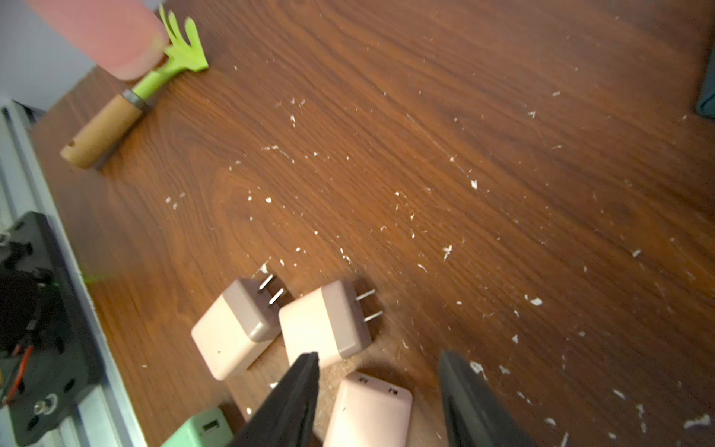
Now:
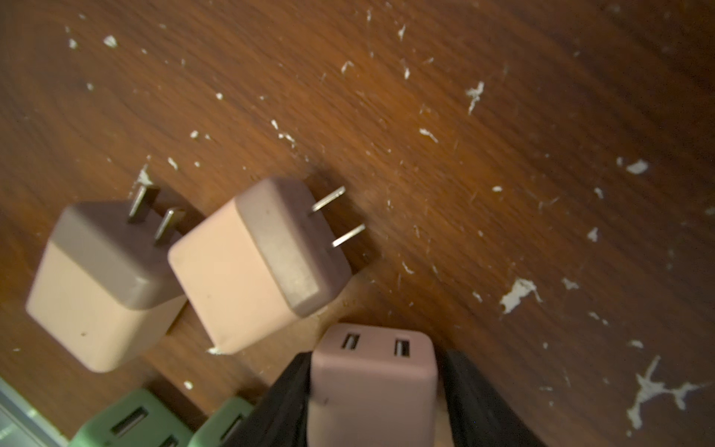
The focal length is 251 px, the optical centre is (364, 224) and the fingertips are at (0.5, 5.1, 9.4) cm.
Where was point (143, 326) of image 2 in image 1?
[250, 353]
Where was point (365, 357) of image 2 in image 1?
[371, 388]
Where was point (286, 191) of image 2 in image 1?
[346, 287]
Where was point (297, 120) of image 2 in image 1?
[354, 250]
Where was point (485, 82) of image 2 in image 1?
[453, 245]
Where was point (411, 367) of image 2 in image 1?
[397, 400]
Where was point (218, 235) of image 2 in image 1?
[308, 306]
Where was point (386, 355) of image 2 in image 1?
[384, 391]
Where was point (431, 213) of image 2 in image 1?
[421, 311]
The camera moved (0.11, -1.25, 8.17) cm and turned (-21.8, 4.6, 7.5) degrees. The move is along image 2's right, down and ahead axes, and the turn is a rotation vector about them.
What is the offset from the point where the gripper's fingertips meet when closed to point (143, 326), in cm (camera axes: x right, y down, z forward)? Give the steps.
In image 1: (250, 353)
Lens distortion: small
Corrected for the turn = (250, 353) rotated by (21.8, -4.6, -7.5) degrees = (251, 264)
Shift in x = 251 - 143 = 108 px
Pixels from centre = 251 - 364 = -113 px
Depth = (focal length * move right - pixels from centre * move ahead) / shift = (251 * 0.11 - (-113) * 8.17) / 108 = (27.61 - (-923.21)) / 108 = 950.82 / 108 = 8.8 cm
Right of the camera: about -7.8 cm
Down from the camera: about 3.3 cm
From the fingertips = (right, down, depth) - fingertips = (-7.8, 3.3, 8.8) - (0.5, 5.1, 9.4) = (-8.3, -1.8, -0.6) cm
Between the fingers? no
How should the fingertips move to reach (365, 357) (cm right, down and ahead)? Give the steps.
In image 1: (371, 388)
Lens distortion: small, but non-square pixels can throw off triangulation
Estimated depth: about 7.9 cm
Right of the camera: about 0.0 cm
Down from the camera: about 3.9 cm
From the fingertips = (right, down, depth) - fingertips = (0.0, 3.9, 7.9) - (0.5, 5.1, 9.4) = (-0.5, -1.2, -1.5) cm
Between the fingers? maybe
